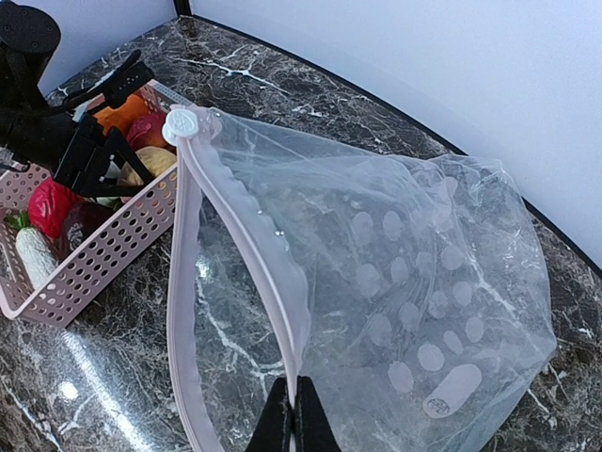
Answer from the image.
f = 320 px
(1) Range to point <413, 158>, in cm? Answer in JSON.
Solution: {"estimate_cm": 39.0}
(2) Okay, point <328, 144> versus the zip-top bag at pixel <404, 274>: which one's closer to the camera? Answer in JSON.
Solution: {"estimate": "zip-top bag at pixel <404, 274>"}
(3) Report the depth value at point <399, 226>. Give it in cm. Answer in JSON.
Solution: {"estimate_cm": 33.9}
(4) Say the depth of point <542, 423>. Give it in cm. Answer in JSON.
Solution: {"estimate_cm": 22.6}
(5) Which is farther out, point <228, 96> or point <55, 439>? Answer in JSON.
Solution: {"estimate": "point <228, 96>"}
